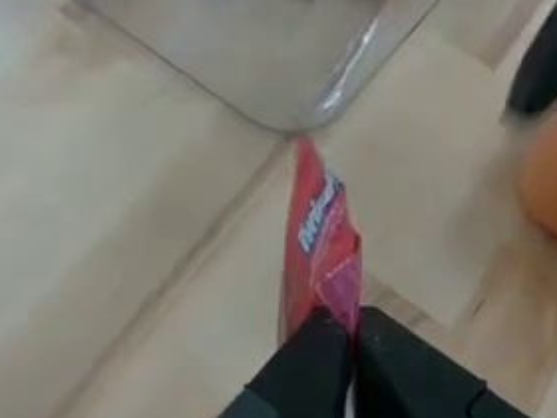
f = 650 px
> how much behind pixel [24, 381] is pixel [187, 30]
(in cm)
7.5
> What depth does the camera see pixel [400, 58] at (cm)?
30.9
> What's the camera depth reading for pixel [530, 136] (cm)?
29.9
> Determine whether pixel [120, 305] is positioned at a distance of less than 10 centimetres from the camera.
no
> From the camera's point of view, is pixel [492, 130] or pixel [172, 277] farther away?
pixel [492, 130]
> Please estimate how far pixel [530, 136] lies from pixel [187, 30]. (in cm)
16.6
